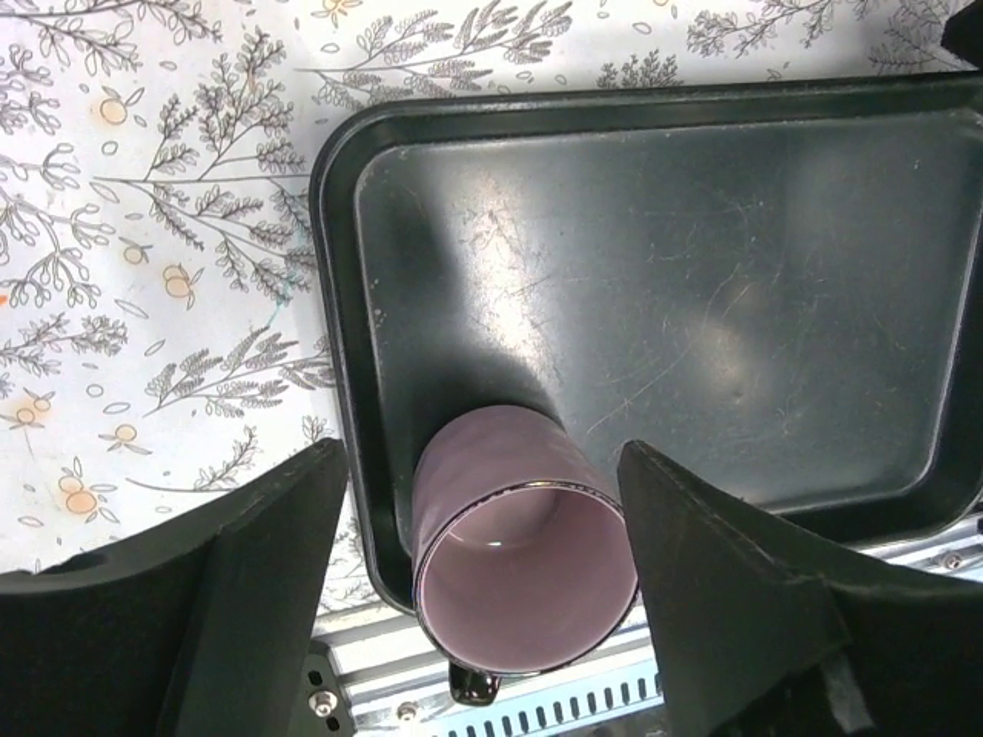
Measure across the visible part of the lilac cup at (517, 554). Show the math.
Real size ≈ 11.3 cm
Edge pixels: (485, 409), (544, 670)
Apparent size = √((544 - 485)² + (670 - 409)²) = 268 px
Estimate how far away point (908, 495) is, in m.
0.349
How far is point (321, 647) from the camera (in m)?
0.321
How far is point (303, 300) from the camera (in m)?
0.261
